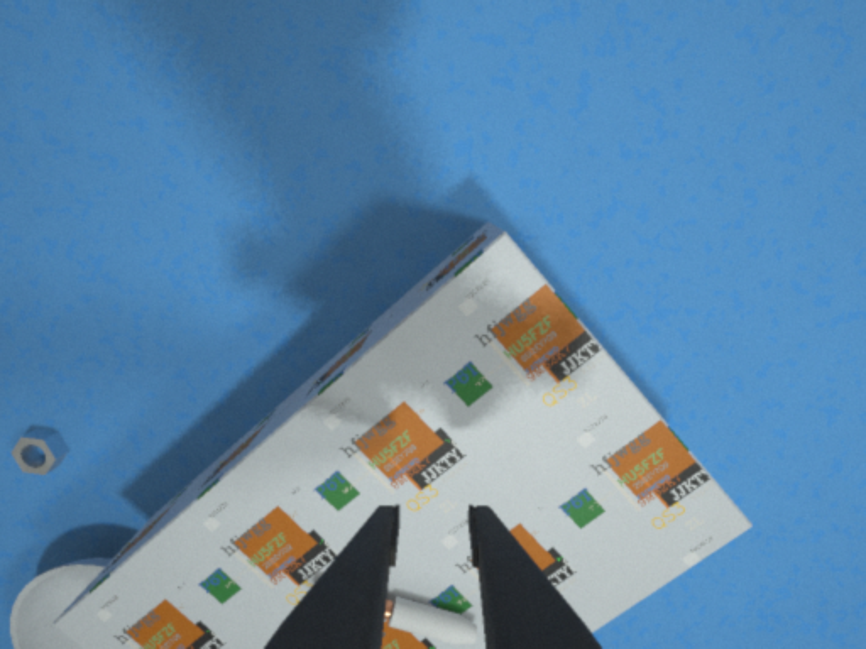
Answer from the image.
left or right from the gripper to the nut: Left.
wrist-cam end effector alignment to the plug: Left by 0.1in, down by 2.5in.
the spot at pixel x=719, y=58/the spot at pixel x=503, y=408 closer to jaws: The spot at pixel x=503, y=408.
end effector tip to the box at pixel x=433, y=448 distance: 1.6in.
